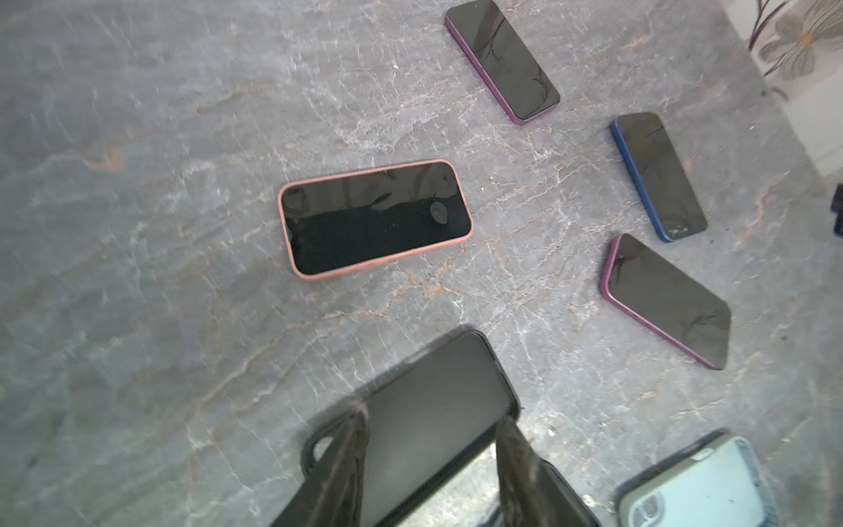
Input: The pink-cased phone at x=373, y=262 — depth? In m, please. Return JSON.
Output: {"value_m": 0.228}
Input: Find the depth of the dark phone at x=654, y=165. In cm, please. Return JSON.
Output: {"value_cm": 33.5}
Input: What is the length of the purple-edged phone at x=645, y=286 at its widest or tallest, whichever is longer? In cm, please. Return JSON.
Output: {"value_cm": 15.0}
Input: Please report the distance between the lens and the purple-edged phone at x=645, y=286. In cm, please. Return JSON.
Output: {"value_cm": 28.6}
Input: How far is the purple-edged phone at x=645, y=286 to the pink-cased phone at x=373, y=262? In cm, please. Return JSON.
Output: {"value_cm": 26.0}
